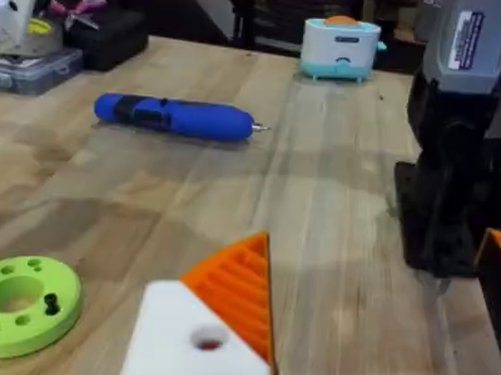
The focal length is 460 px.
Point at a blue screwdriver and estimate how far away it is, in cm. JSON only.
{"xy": [213, 121], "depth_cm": 57.0}
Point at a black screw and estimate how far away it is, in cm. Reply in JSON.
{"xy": [51, 299], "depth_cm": 32.4}
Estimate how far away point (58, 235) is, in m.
0.419
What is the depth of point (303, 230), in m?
0.464
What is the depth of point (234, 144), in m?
0.597
